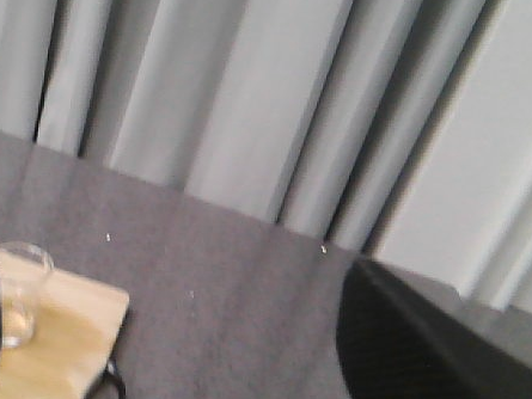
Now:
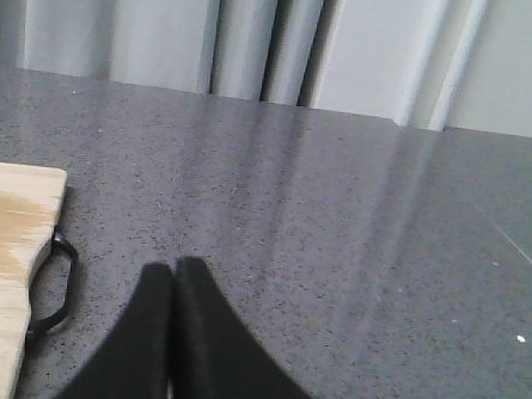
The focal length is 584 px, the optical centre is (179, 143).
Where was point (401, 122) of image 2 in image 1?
[463, 292]
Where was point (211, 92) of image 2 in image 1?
[278, 223]
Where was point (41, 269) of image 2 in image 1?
[90, 398]
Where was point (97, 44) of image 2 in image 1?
[179, 158]
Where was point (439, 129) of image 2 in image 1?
[502, 308]
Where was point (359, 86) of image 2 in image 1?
[426, 246]
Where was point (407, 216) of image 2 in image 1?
out of view
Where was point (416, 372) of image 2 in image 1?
out of view
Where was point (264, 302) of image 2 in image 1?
out of view
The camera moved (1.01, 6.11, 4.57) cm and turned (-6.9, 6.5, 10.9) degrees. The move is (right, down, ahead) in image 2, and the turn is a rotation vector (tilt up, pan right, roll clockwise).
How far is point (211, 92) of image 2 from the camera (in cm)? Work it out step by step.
Match in image 1: (278, 223)
Lens distortion: small
With the camera's turn undone = (278, 223) rotated by (6.9, -6.5, -10.9) degrees = (217, 138)
Shift in y = 138 - 92 = 46 px
Pixels from centre = 138 - 143 = -5 px
Depth = (focal length * move down - pixels from centre * move ahead) / shift = (584 * 6.11 - (-5) * 4.57) / 46 = (3568.24 - (-22.85)) / 46 = 3591.09 / 46 = 78.1 cm
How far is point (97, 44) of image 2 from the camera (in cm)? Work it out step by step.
Match in image 1: (179, 158)
Lens distortion: small
With the camera's turn undone = (179, 158) rotated by (6.9, -6.5, -10.9) degrees = (109, 94)
Shift in y = 94 - 44 = 50 px
Pixels from centre = 94 - 143 = -49 px
Depth = (focal length * move down - pixels from centre * move ahead) / shift = (584 * 6.11 - (-49) * 4.57) / 50 = (3568.24 - (-223.93)) / 50 = 3792.17 / 50 = 75.8 cm
